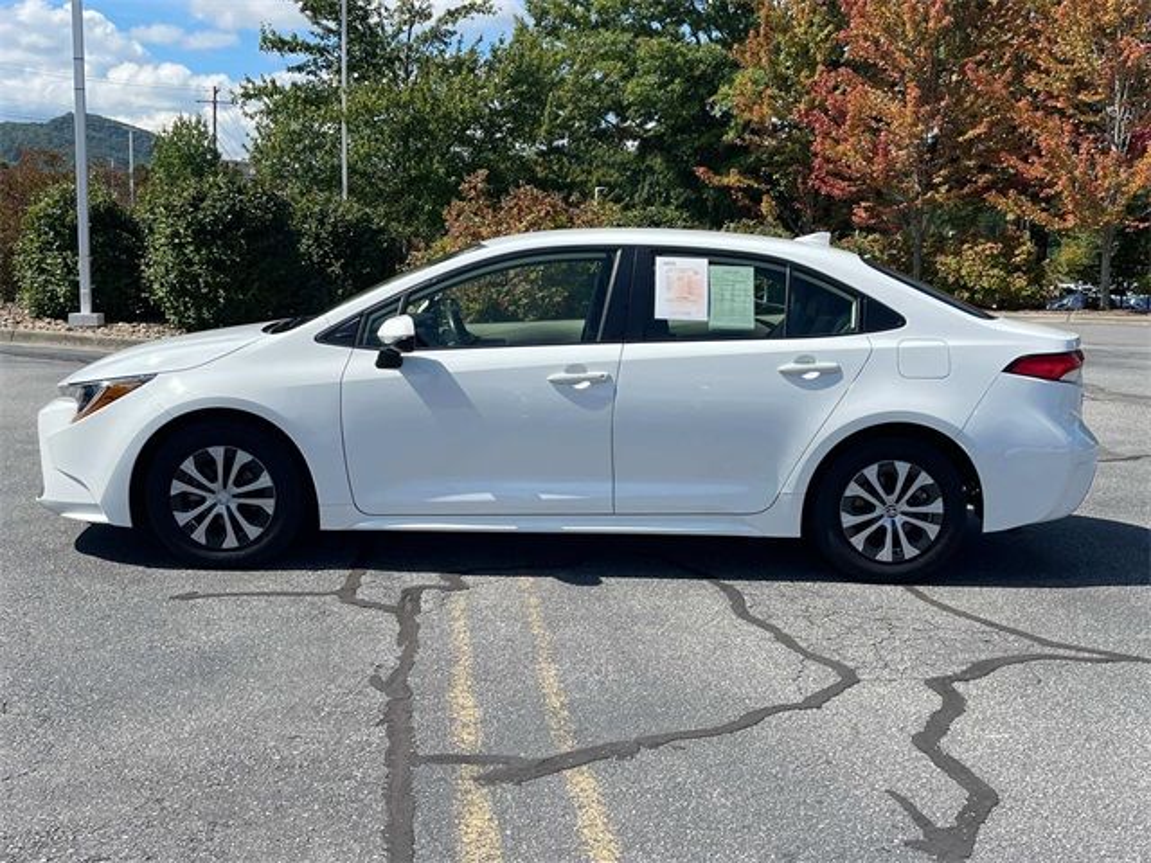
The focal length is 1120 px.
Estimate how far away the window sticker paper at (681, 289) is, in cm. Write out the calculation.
Edges: (681, 256), (681, 321)
Physical size ~ 30.1 cm
Size in the image = 321 - 256 = 65 px
Distance from the camera = focal length * physical size / size in the image = 1120 * 30.1 / 65 = 518.6 cm
